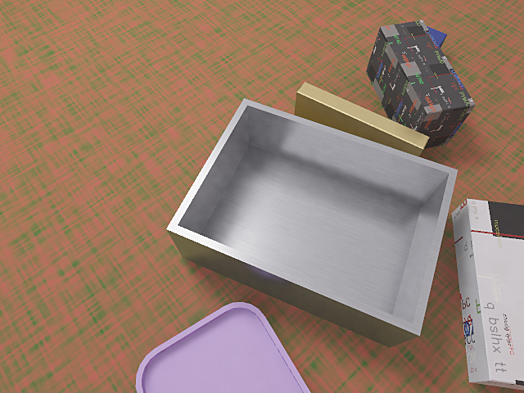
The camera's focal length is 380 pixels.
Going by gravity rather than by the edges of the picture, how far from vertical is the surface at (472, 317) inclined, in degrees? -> 0
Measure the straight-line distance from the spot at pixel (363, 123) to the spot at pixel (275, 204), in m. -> 0.104
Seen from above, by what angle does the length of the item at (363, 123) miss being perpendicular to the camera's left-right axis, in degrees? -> 58
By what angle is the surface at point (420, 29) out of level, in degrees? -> 0
